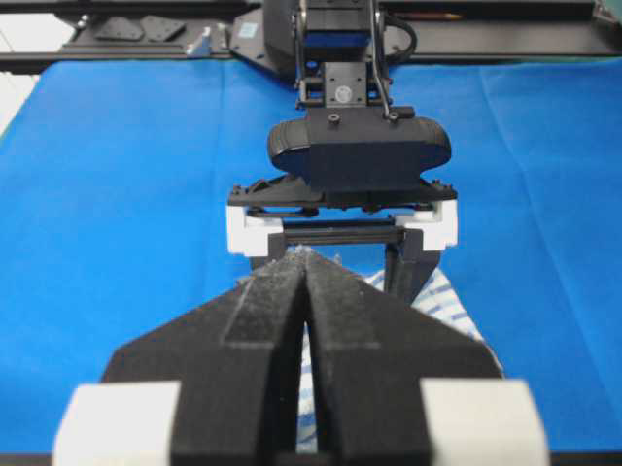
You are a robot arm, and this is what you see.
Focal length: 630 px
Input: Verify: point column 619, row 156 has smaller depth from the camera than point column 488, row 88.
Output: Yep.
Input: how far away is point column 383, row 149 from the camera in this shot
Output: Around 29.4 cm.
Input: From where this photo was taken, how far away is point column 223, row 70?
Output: Around 72.1 cm.
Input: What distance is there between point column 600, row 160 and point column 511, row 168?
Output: Around 9.0 cm.
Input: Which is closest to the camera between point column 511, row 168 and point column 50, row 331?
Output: Point column 50, row 331.
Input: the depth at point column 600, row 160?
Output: Around 60.5 cm.
